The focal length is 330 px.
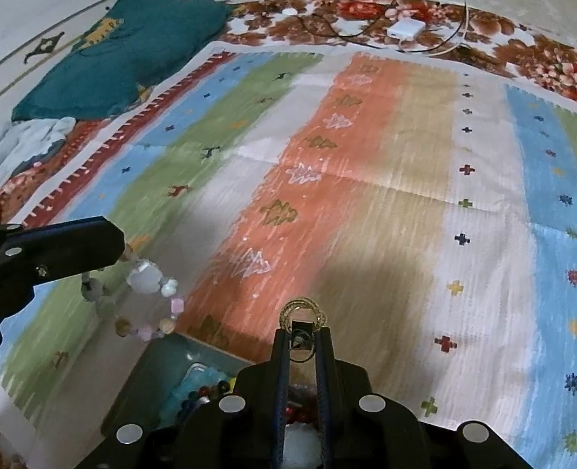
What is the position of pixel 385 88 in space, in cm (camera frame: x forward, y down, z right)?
(51.8, -25.5, 16.2)

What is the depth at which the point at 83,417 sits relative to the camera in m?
0.22

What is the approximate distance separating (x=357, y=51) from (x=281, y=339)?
70.1 centimetres

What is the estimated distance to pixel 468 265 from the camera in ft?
0.92

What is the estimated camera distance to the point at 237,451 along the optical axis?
2.48 inches

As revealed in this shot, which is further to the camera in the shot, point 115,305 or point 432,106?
point 432,106

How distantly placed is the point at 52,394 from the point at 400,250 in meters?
0.37

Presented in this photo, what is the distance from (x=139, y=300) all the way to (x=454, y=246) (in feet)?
1.03

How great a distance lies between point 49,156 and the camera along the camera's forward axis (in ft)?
1.75

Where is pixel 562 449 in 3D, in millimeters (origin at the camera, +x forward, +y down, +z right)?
(149, 164, 215)

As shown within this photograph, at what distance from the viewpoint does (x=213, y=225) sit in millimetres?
354

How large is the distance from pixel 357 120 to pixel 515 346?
0.37 metres

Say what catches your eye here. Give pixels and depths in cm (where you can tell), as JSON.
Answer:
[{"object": "tray", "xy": [157, 373], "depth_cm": 20.6}, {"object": "bracelet", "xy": [143, 299]}, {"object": "gold rings", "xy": [305, 311]}]

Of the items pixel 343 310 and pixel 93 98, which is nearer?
pixel 343 310

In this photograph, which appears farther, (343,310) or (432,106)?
(432,106)

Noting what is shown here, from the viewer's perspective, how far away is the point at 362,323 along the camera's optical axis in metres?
0.26

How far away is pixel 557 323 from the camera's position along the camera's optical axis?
0.22 meters

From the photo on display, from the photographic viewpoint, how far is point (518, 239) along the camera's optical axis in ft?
0.94
